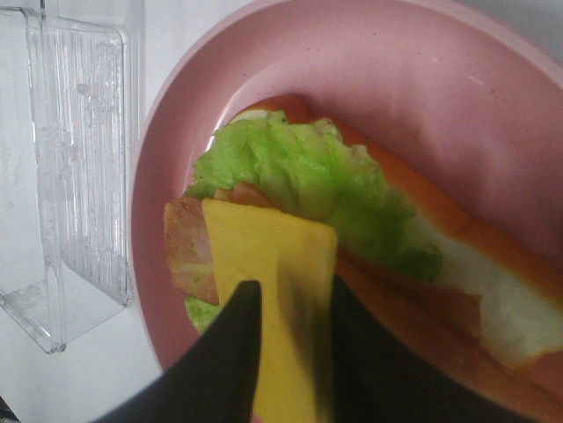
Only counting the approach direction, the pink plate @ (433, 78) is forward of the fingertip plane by 4 cm.
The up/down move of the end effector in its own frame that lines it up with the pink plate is 6 cm up.
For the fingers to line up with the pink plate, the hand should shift 5 cm to the right.
